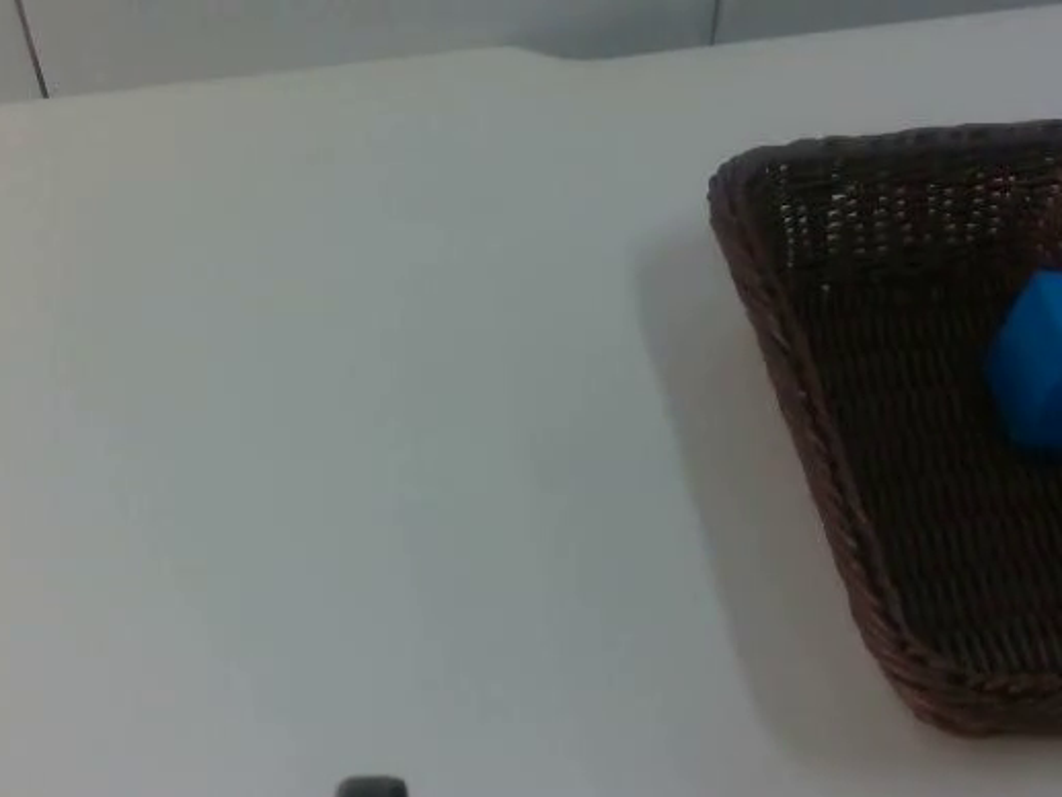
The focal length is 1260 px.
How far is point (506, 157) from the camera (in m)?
0.677
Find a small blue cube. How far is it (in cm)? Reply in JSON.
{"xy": [1023, 368], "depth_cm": 50.1}
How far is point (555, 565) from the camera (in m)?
0.495
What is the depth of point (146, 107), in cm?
71.5
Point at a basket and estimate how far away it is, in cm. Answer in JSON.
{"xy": [882, 255], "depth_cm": 58.1}
